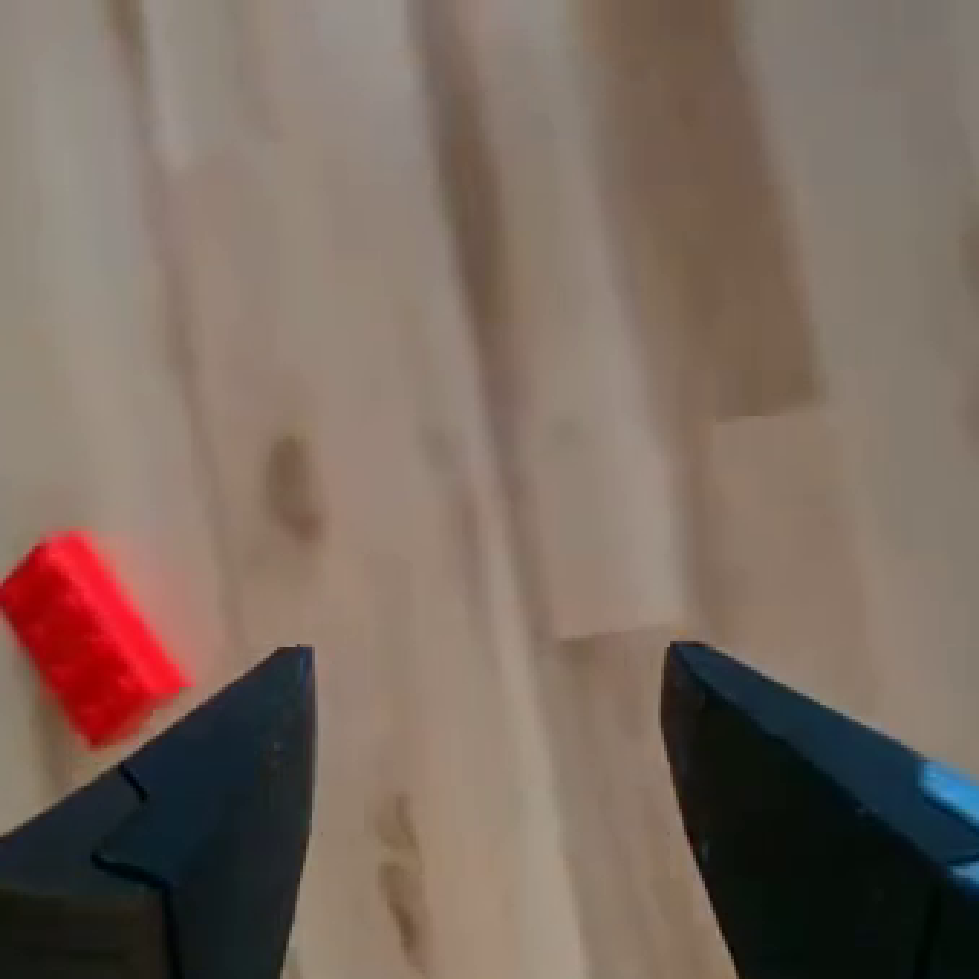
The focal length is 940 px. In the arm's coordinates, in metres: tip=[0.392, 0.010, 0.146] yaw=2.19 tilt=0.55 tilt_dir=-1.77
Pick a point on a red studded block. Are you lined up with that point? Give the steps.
Red studded block: at (114, 677)
Spot straight below the gripper: (671, 610)
Gap right in the picture ≈ -0.167 m
Gap up in the picture ≈ -0.024 m
Picture right, in the arm's axes = (cos(yaw), sin(yaw)) = (cos(2.19), sin(2.19)) = (-0.580, 0.814)
Picture up, in the arm's axes = (-sin(yaw), cos(yaw)) = (-0.814, -0.580)
Move = gap right * picture right + gap up * picture up = -0.167 * (-0.580, 0.814) + (-0.024) * (-0.814, -0.580) = (0.116, -0.122) m
Goal = tip + move = (0.392, 0.010) + (0.116, -0.122) = (0.508, -0.112) m
Distance to move = sqrt(0.116^2 + (-0.122)^2) = 0.168 m
Lined up (within 0.02 m)? 0.168 >= 0.02, so no
